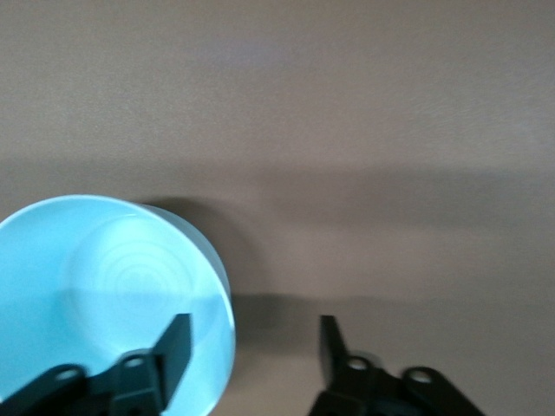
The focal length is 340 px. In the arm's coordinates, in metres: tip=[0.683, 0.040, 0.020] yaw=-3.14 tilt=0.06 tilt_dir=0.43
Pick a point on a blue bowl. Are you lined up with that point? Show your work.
Blue bowl: at (104, 286)
Spot straight below the gripper: (261, 314)
Error right in the image ≈ -0.083 m
Error up in the image ≈ 0.017 m
Image right, in the arm's axes = (cos(yaw), sin(yaw)) = (cos(-3.14), sin(-3.14)) = (-1.000, -0.002)
Image up, in the arm's axes = (-sin(yaw), cos(yaw)) = (0.002, -1.000)
Move = error right × image right + error up × image up = -0.083 × (-1.000, -0.002) + 0.017 × (0.002, -1.000) = (0.083, -0.017) m
New position = tip + move = (0.683, 0.040) + (0.083, -0.017) = (0.766, 0.023) m
Length of the move = √(0.083² + (-0.017)²) = 0.085 m
Lined up (within 0.02 m)? 0.085 ≥ 0.02, so no
